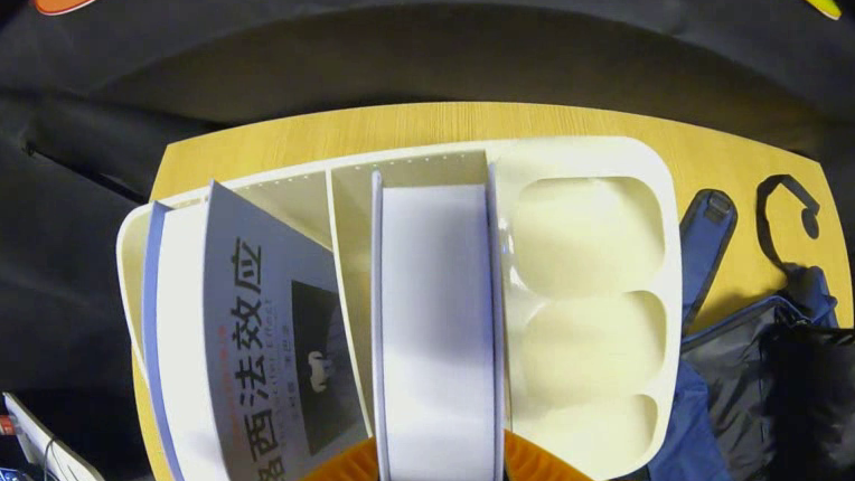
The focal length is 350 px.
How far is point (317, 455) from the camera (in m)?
0.156
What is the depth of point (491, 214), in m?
0.105
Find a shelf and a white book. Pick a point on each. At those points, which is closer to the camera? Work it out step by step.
Shelf: at (626, 180), depth ≈ 13.7 cm
White book: at (439, 380), depth ≈ 9.9 cm
Compare the depths: 9.9 < 13.7
Closer: white book
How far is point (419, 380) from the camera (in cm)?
9.9
